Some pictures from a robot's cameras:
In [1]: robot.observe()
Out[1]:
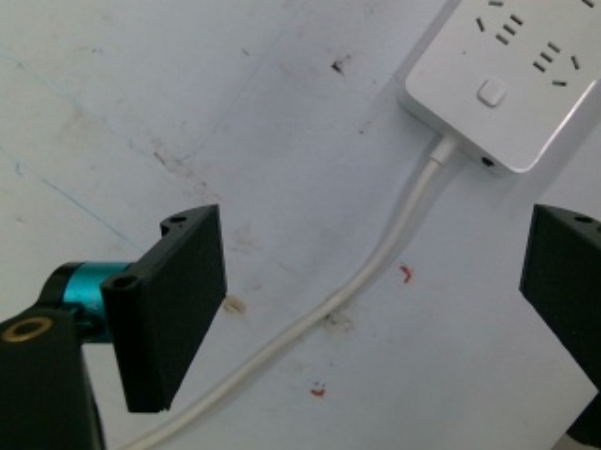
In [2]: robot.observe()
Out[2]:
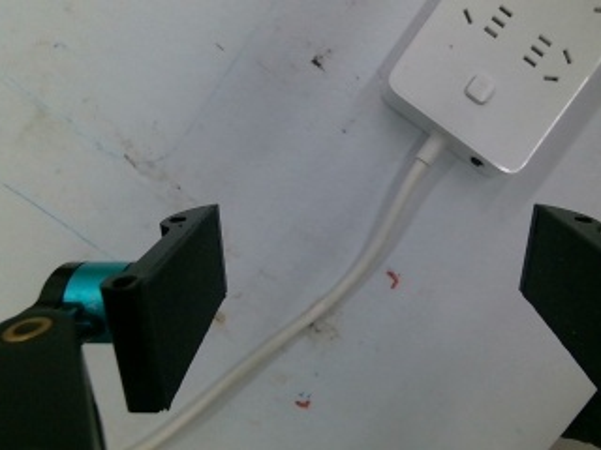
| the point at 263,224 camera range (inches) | 10 |
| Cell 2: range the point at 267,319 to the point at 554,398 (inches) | 7 |
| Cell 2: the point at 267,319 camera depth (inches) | 10 |
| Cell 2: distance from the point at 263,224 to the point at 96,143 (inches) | 4 |
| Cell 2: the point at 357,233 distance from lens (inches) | 10 |
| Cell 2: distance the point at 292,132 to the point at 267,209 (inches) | 2 |
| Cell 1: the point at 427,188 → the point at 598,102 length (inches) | 5 |
